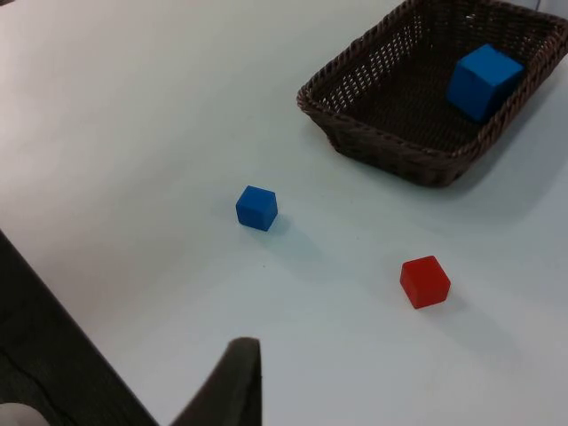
depth of the small blue block at 256,209: 0.496 m
depth to point 366,47: 0.598 m
the red block at 425,280 depth estimate: 0.440 m
the red block at 425,280–point 235,226 distance: 0.186 m
point-to-point distance point 240,411–the small blue block at 256,209: 0.413 m
point 235,226 or point 117,82 farther away: point 117,82
more remote of point 227,162 and point 193,272: point 227,162
